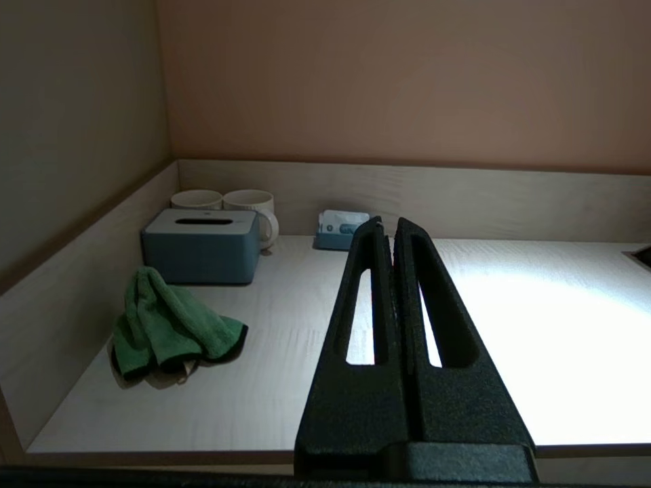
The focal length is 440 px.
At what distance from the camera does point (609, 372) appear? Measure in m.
0.529 m

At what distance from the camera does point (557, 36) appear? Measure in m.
0.770 m

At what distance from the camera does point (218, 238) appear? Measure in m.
0.668 m

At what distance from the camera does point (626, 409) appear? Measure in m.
0.472 m

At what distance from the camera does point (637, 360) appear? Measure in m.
0.549 m

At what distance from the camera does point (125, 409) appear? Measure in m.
0.473 m

